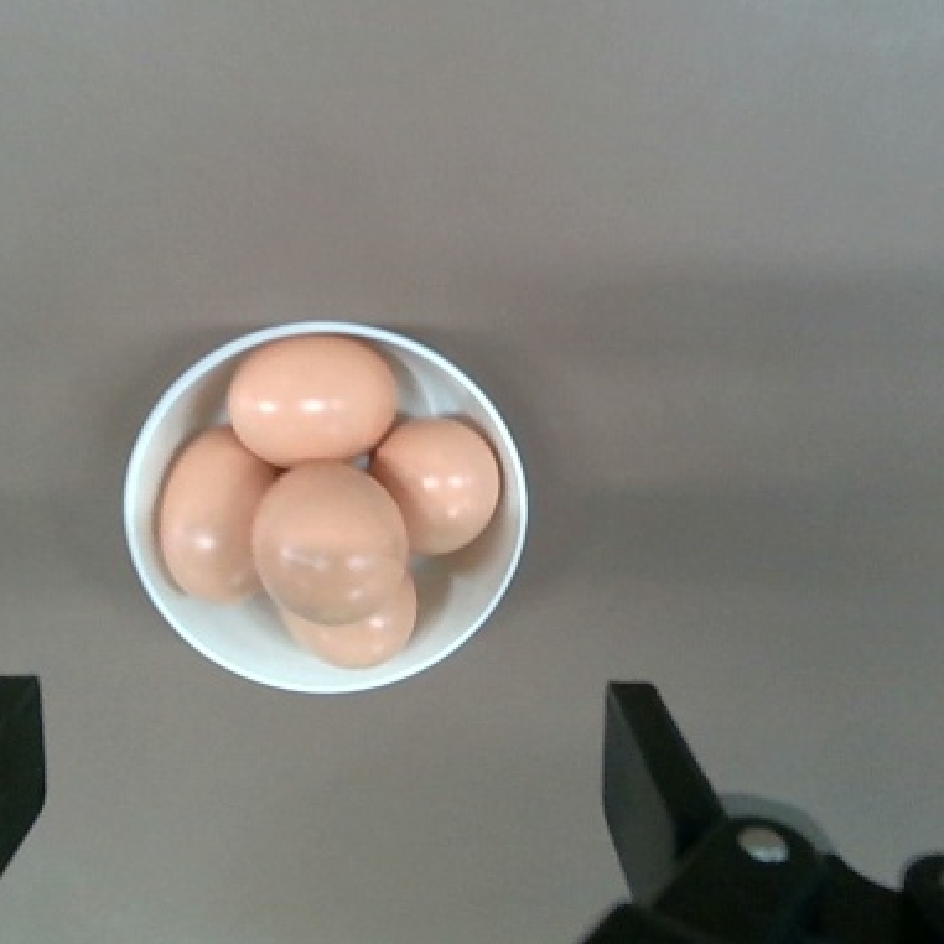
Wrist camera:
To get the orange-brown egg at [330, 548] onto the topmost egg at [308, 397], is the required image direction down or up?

up

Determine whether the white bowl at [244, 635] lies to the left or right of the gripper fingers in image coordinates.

left

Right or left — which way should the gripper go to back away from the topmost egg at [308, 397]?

right

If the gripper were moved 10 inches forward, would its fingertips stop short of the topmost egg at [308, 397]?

no

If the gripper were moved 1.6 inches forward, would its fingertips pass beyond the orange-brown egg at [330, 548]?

no

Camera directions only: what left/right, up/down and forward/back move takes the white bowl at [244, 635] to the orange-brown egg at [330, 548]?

1.2 inches right, 1.5 inches up, 2.0 inches back

